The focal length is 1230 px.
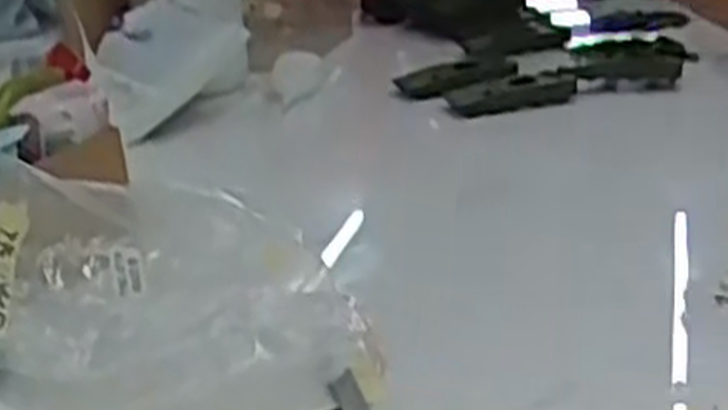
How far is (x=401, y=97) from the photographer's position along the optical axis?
3.500ft

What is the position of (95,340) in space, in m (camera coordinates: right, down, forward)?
(-0.115, 0.058, 0.537)

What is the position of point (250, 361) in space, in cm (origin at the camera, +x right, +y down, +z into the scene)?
(-5.2, 7.2, 56.6)

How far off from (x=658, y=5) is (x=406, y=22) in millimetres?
277

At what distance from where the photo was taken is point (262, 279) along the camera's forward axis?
0.592 meters

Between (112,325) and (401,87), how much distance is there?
57.9 centimetres

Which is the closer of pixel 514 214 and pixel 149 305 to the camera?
pixel 149 305

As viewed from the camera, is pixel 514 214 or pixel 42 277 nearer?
pixel 42 277

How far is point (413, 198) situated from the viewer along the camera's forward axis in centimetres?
108.8

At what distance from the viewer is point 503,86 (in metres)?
1.025

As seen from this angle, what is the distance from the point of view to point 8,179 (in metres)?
0.566

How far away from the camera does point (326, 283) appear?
59.3cm

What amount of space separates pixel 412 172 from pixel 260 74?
0.190m

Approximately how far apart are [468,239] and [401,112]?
0.159 meters

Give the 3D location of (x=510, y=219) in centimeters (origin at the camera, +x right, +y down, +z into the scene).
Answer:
(13.1, 1.3, 109.7)

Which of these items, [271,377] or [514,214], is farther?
[514,214]

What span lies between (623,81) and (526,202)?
0.441 feet

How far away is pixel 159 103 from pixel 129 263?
44.6 cm

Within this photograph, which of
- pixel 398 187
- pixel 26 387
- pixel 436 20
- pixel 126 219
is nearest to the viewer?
pixel 26 387

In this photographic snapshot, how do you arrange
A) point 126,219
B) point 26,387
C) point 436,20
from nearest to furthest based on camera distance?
1. point 26,387
2. point 126,219
3. point 436,20

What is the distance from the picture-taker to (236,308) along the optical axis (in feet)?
1.915

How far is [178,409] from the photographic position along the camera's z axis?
0.542 metres

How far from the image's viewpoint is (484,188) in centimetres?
107.3
